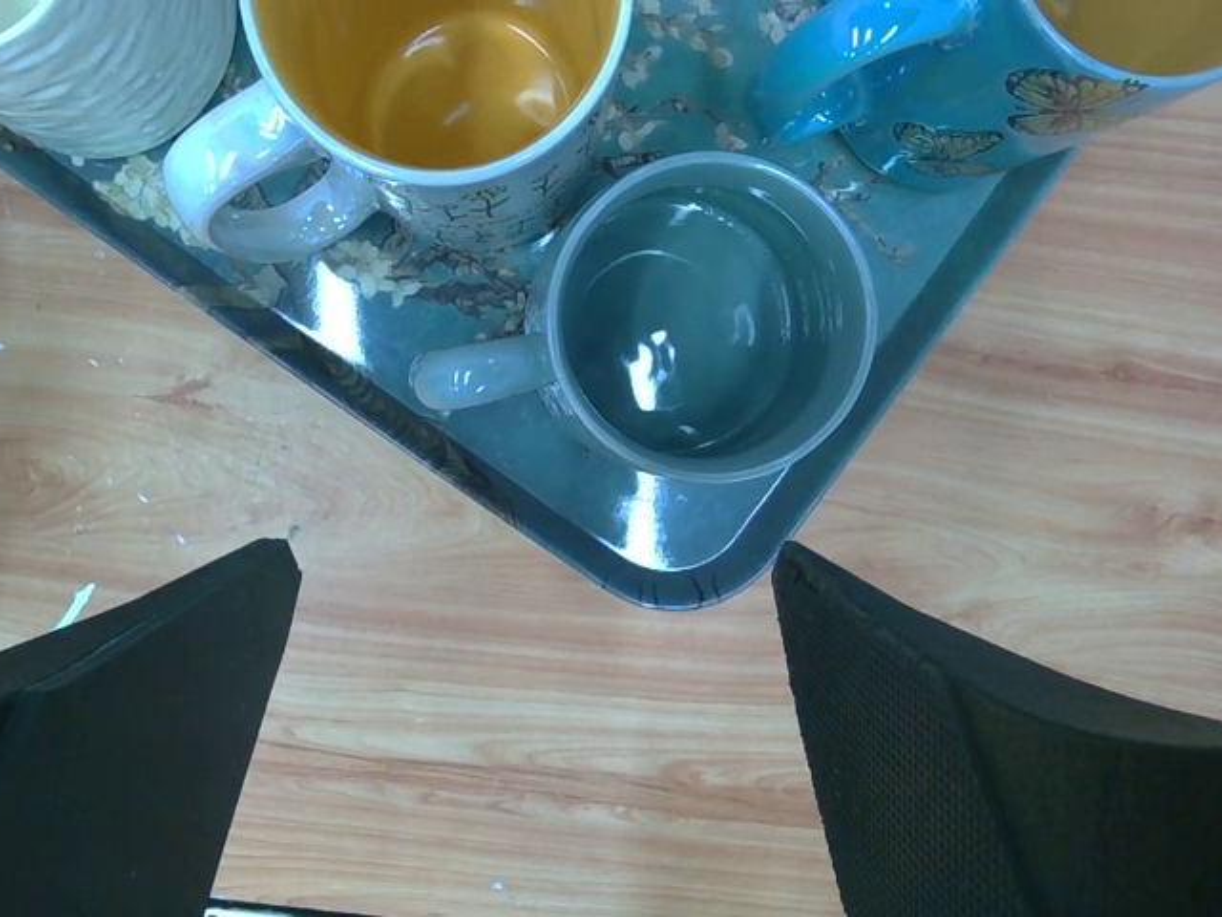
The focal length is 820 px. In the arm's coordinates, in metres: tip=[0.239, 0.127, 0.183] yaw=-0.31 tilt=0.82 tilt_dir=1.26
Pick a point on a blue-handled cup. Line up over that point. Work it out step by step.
Blue-handled cup: at (961, 86)
Where the gripper would land: (538, 483)
Offset right in the image: about 0.115 m
Offset up in the image: about 0.116 m
Image right, in the arm's axes = (cos(yaw), sin(yaw)) = (cos(-0.31), sin(-0.31)) = (0.952, -0.305)
Image up, in the arm's axes = (-sin(yaw), cos(yaw)) = (0.305, 0.952)
Move = offset right * image right + offset up * image up = 0.115 * (0.952, -0.305) + 0.116 * (0.305, 0.952) = (0.145, 0.075) m
Target = tip + move = (0.239, 0.127) + (0.145, 0.075) = (0.384, 0.202) m
Length of the move = sqrt(0.145^2 + 0.075^2) = 0.163 m
Already lined up (within 0.02 m)? 0.163 >= 0.02, so no
